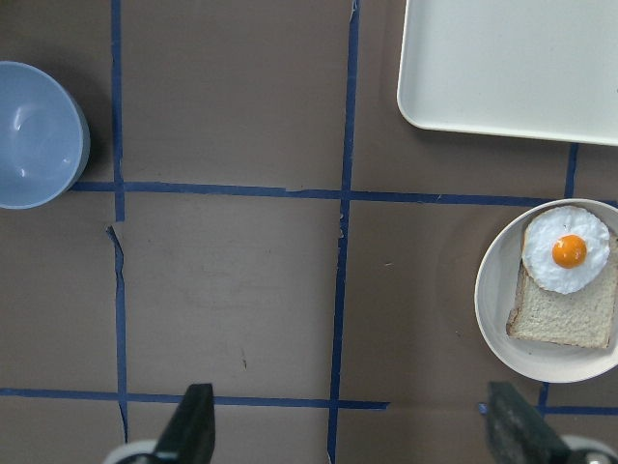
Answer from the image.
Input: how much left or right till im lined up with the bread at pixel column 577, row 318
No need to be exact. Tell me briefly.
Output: For the bread at pixel column 577, row 318: 27 centimetres right.
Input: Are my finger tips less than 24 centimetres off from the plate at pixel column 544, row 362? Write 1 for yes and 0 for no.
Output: 0
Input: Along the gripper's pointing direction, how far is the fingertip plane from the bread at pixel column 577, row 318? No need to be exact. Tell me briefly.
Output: 32 centimetres in the pointing direction.
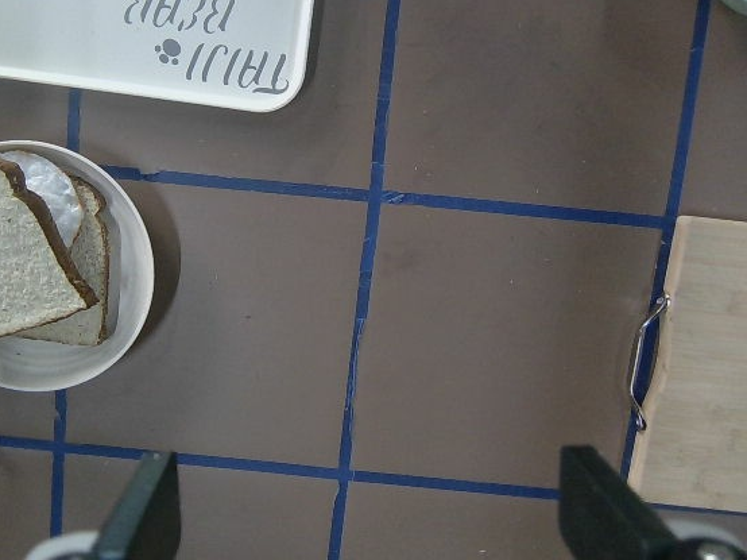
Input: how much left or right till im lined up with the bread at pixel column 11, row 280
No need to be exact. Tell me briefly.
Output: For the bread at pixel column 11, row 280: 25 centimetres left.
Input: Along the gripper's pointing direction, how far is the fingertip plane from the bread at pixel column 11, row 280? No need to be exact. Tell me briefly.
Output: 32 centimetres in the pointing direction.
